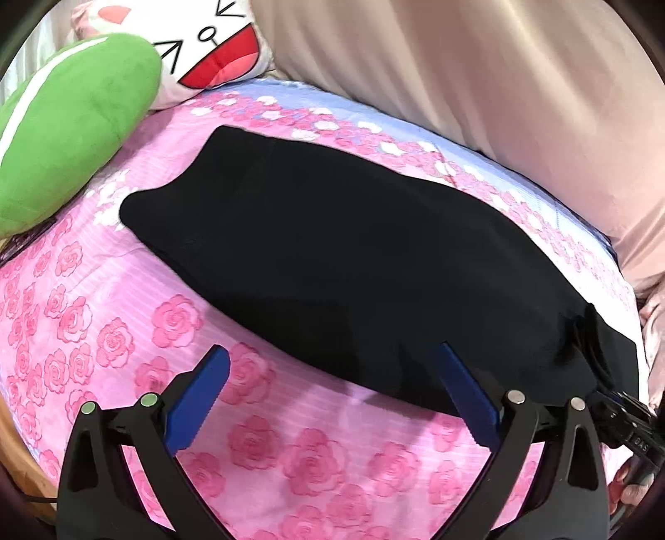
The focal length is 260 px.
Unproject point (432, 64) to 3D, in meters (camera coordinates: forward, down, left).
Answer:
(0.290, -0.341, -0.167)

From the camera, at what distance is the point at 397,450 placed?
0.12 metres

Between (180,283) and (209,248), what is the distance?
0.03 meters

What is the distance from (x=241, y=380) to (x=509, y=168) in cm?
56.7

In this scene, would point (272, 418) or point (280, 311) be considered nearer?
point (272, 418)

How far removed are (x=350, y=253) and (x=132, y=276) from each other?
165 millimetres

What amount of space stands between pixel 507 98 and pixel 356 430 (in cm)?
47.0

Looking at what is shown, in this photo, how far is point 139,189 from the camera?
19.5 cm

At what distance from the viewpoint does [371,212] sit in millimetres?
200

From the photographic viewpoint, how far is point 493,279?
18.7 cm

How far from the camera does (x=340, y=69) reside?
368 millimetres

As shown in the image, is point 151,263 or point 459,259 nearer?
point 151,263

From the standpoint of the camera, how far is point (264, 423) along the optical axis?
0.12m

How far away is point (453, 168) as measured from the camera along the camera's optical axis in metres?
0.35

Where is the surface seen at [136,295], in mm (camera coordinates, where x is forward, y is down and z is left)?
(140, 17, 135)

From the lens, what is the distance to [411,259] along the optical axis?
0.18 m

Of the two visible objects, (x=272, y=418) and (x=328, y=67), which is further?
(x=328, y=67)

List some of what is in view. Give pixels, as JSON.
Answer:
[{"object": "green plush", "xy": [70, 133]}, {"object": "pink rose-print bedspread", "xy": [103, 332]}, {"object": "white cartoon-face pillow", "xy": [216, 46]}, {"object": "beige quilt", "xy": [498, 83]}]
